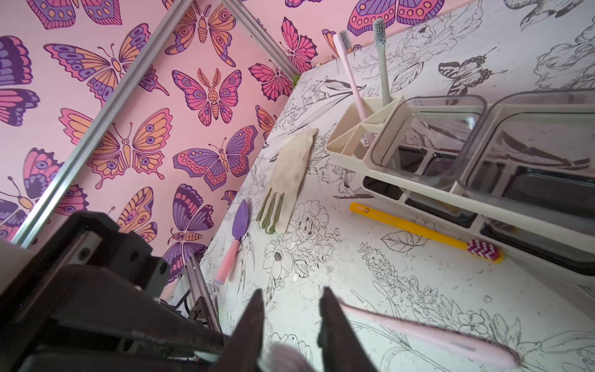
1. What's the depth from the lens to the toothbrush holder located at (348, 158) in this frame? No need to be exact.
9 inches
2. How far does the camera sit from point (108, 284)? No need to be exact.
4 inches
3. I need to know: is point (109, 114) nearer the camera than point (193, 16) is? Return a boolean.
True
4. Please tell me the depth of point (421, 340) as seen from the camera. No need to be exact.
8 inches
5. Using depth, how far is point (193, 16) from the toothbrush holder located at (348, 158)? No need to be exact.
27 inches
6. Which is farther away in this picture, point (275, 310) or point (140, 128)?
Point (140, 128)
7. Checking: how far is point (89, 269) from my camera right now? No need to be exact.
4 inches
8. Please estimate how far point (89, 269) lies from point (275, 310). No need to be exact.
13 inches
